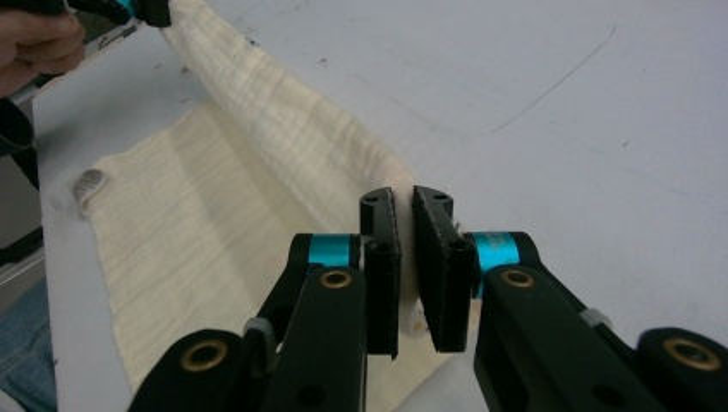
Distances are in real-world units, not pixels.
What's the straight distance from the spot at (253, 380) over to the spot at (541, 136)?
Approximately 7.9 in.
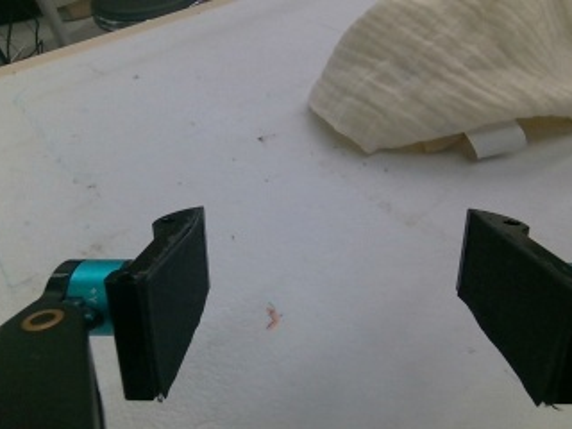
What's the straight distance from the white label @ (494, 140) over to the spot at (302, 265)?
Approximately 5.9 in.
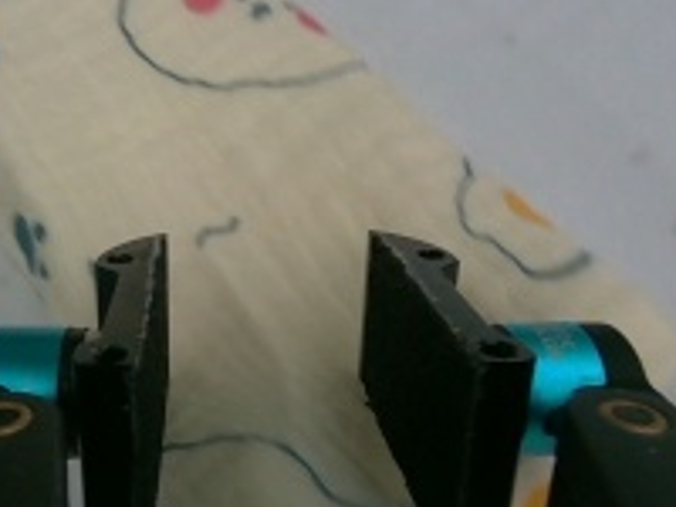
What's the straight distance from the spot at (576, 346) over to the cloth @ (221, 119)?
Approximately 3.5 in.
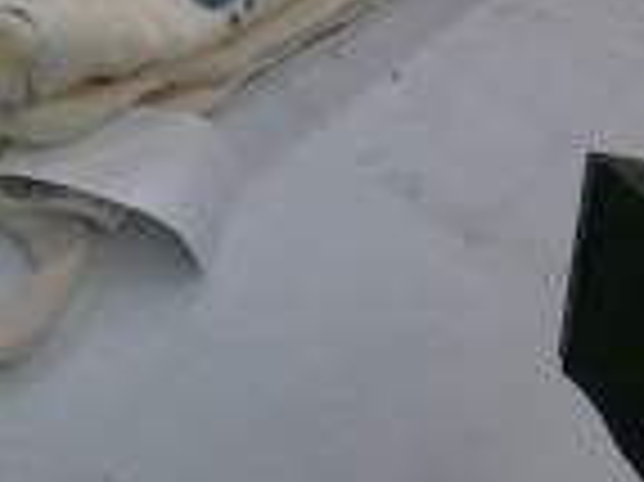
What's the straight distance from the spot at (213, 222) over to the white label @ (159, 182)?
Approximately 0.6 in.
